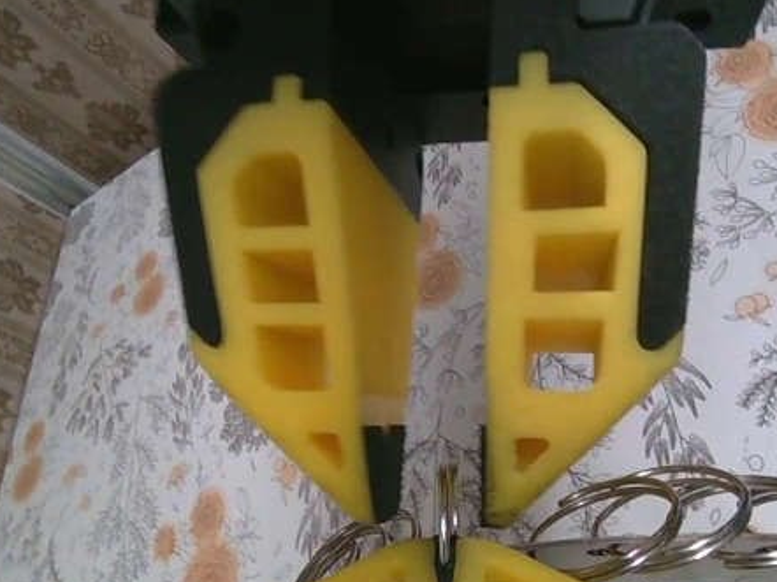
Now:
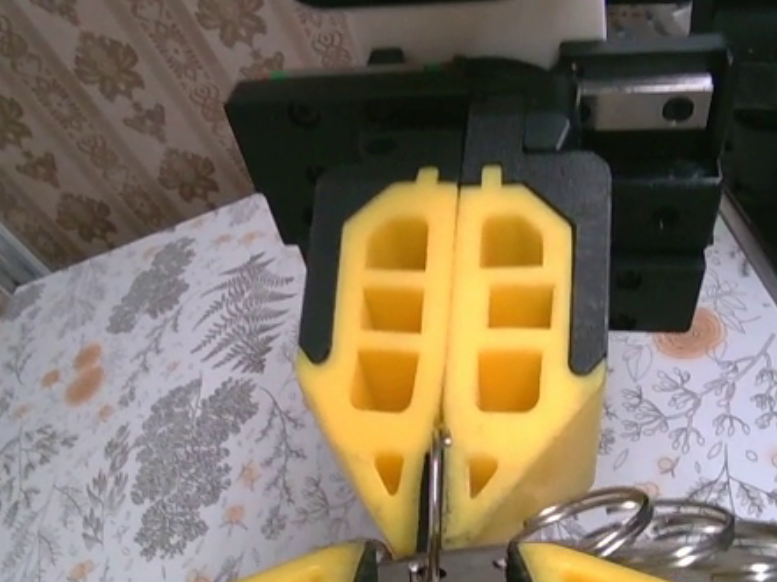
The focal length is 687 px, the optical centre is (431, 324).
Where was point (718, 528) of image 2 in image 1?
moved
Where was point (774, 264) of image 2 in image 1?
out of view
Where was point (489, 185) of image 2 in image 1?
moved
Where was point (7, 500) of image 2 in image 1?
[103, 416]
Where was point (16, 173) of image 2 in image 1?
[36, 91]
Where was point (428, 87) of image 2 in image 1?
moved
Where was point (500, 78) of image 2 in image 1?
moved
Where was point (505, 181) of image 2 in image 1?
moved
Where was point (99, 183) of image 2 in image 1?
[119, 85]
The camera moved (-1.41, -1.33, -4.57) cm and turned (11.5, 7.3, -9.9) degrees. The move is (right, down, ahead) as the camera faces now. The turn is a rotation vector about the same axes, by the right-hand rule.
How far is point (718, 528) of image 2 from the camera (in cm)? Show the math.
In image 1: it moved, so can't triangulate
Depth by eye ≈ 10.2 cm
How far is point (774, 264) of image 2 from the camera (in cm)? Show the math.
In image 1: out of view, so can't triangulate
Depth by eye ≈ 41.0 cm
